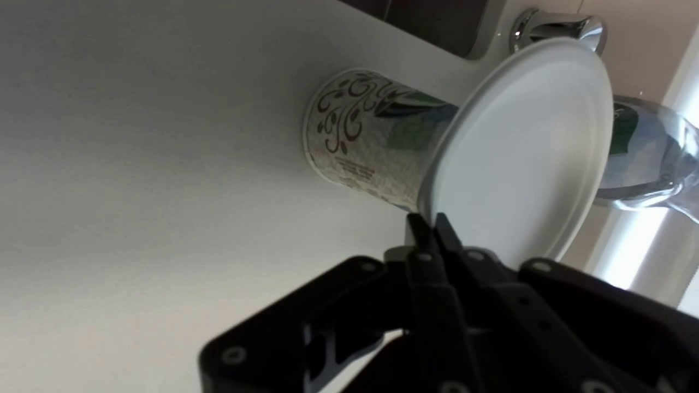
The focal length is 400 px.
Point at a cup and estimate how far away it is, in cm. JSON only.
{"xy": [377, 123], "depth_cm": 21.9}
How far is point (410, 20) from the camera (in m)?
0.293
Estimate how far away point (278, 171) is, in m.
0.273
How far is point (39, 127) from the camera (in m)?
0.196
